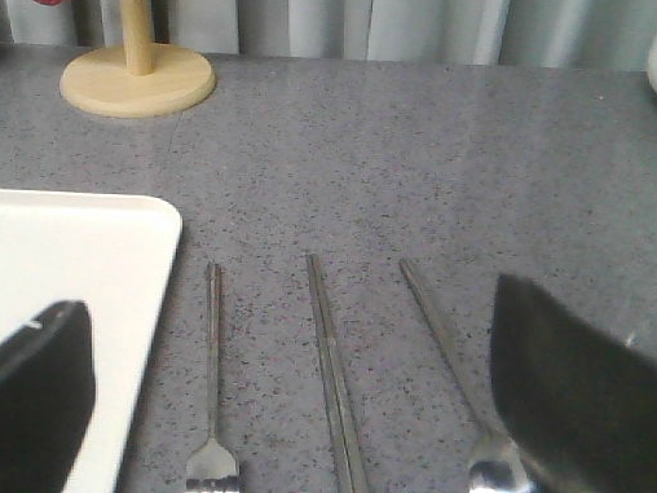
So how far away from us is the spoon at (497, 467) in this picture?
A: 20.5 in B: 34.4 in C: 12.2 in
C
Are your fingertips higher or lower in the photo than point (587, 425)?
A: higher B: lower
A
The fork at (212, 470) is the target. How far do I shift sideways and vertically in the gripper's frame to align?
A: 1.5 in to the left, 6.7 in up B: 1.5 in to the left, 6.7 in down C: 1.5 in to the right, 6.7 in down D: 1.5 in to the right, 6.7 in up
B
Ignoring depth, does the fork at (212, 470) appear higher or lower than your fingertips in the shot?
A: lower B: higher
A
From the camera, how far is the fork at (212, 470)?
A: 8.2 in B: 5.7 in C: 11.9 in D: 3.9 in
C
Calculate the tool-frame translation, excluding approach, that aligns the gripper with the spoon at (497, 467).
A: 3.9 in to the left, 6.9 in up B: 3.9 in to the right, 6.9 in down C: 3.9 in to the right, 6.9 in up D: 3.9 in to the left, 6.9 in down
B
